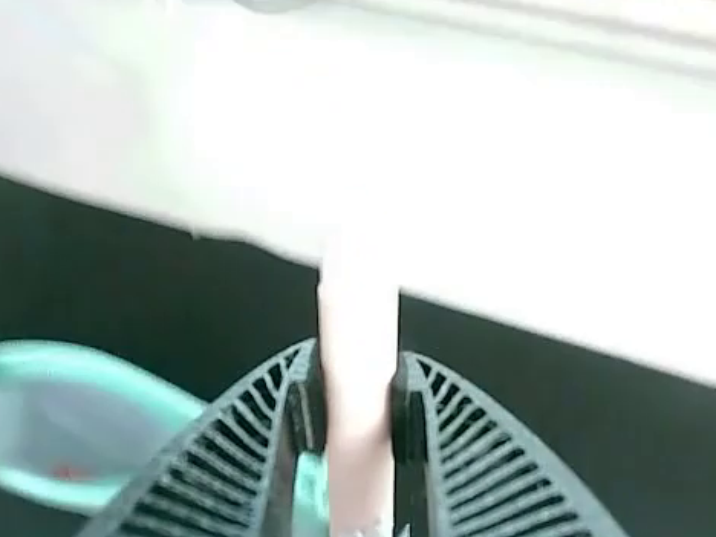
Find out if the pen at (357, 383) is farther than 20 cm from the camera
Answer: nope
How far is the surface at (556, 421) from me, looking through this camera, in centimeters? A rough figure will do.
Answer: About 47 cm.
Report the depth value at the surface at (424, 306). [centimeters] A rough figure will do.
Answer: The depth is 53 cm.
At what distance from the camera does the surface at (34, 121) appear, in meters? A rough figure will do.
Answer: Maybe 0.59 m.
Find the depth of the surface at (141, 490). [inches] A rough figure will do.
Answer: About 4 in from the camera.
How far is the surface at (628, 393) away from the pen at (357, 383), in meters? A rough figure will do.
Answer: Around 0.40 m.
